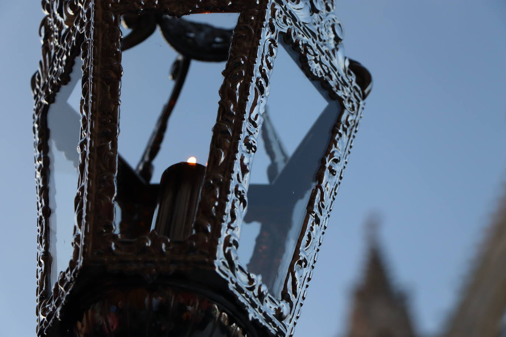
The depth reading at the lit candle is 1.18 m.
